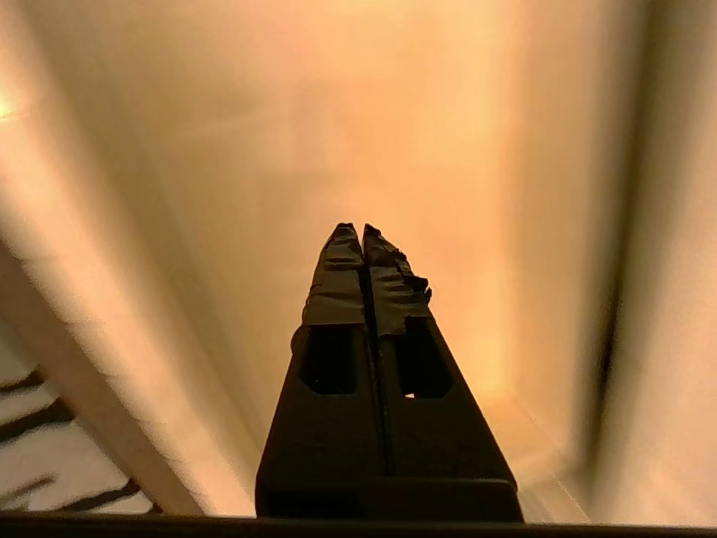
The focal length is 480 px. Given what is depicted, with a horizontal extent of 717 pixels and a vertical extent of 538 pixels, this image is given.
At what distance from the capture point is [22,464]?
0.617 metres

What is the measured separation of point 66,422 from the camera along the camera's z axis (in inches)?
24.25

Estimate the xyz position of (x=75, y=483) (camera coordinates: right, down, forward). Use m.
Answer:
(-0.418, 0.317, 0.671)

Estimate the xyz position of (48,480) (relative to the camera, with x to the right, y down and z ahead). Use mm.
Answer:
(-444, 303, 647)

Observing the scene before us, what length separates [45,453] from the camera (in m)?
0.625

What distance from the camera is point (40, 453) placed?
2.043 feet

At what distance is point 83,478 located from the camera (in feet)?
2.208

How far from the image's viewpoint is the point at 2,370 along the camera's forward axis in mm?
547

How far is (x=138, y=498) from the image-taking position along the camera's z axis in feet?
2.425

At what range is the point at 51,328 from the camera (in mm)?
547

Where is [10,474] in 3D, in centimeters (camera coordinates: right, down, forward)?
(-47.8, 28.3, 61.6)

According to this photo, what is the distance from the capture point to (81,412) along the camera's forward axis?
0.620 m
